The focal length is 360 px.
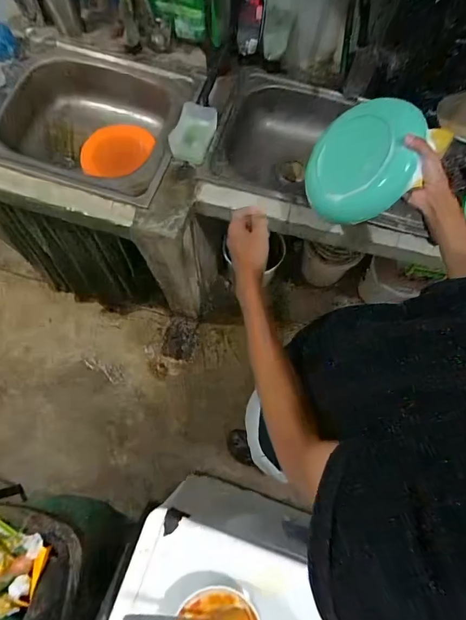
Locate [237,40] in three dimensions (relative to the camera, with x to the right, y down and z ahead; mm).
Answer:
(10, -687, 926)

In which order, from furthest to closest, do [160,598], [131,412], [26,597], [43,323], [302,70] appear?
[43,323] → [131,412] → [302,70] → [26,597] → [160,598]

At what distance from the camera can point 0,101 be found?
0.97 meters

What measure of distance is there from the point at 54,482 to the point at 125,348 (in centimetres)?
58.2

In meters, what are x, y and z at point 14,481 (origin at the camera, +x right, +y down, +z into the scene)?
(-0.811, 0.638, 1.355)

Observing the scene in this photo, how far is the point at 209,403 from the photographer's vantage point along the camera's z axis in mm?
1466

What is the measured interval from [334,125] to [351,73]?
1.069 ft

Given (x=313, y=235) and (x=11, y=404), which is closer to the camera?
(x=313, y=235)

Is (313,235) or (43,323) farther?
(43,323)

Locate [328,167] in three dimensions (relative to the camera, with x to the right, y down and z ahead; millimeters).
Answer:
(178, -265, 678)

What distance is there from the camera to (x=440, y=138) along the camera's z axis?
1.961 ft

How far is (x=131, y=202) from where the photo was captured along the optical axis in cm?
87.1

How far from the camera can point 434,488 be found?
32.6 cm

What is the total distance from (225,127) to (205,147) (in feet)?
0.61

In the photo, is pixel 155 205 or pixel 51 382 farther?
pixel 51 382

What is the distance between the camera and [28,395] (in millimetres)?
1535

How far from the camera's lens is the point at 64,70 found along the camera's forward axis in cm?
101.2

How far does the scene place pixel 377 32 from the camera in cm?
82.0

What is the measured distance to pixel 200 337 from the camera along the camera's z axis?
150.0 centimetres

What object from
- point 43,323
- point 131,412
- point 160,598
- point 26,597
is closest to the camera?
point 160,598

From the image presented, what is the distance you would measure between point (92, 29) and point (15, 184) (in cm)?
49.2

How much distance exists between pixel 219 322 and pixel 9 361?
89.8 cm

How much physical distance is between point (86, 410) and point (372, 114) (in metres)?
1.39
